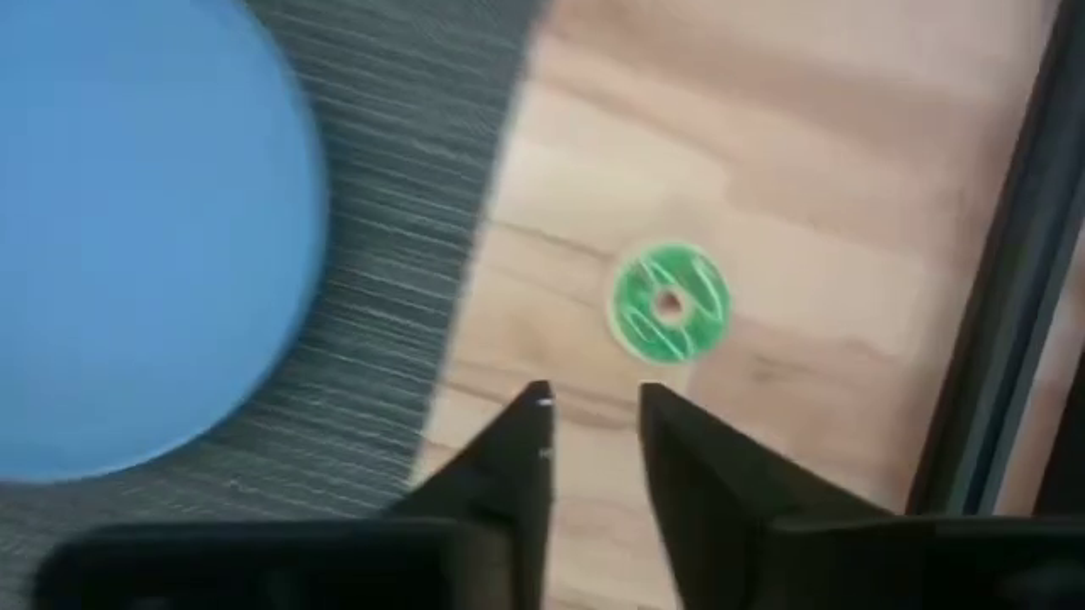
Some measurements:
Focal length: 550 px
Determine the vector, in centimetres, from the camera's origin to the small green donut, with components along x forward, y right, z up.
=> [22.9, 5.2, 0.1]
